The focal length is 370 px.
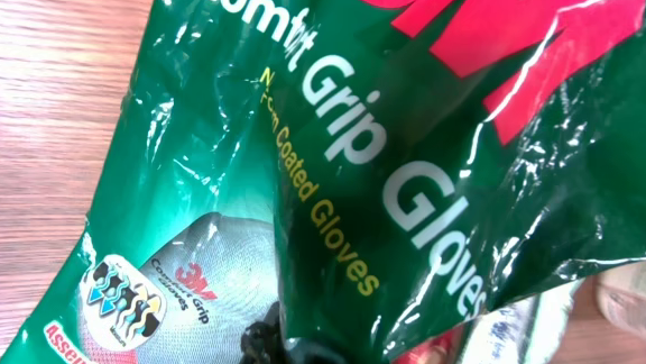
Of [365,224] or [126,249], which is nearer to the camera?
[365,224]

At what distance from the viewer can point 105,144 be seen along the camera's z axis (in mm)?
156

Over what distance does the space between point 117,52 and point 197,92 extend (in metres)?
0.04

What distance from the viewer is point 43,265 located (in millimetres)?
156

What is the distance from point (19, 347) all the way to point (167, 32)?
14.6cm

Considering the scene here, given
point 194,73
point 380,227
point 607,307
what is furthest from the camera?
point 607,307

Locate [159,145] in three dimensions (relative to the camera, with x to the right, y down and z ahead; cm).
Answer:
(-6.5, -1.5, 14.5)

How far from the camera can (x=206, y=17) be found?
0.467 feet

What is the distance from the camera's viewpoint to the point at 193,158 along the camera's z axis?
14.5 centimetres

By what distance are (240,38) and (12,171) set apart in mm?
109

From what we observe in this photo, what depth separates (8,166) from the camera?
0.15 meters

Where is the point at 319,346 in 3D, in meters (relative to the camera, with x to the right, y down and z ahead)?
(-0.001, 0.031, 0.069)

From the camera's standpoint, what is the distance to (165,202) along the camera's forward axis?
145 millimetres

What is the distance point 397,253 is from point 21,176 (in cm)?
16.1

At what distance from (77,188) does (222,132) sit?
71 mm

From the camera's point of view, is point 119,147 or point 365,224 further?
point 119,147

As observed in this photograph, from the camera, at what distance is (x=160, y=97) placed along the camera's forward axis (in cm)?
14.5

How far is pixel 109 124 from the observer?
0.16 metres

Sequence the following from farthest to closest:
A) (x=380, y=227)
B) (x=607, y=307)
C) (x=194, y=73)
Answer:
(x=607, y=307), (x=194, y=73), (x=380, y=227)

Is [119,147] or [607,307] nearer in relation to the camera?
[119,147]

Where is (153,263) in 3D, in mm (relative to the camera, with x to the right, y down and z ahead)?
(-69, 33, 145)

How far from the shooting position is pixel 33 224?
15.3 centimetres

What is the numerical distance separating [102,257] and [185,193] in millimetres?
45
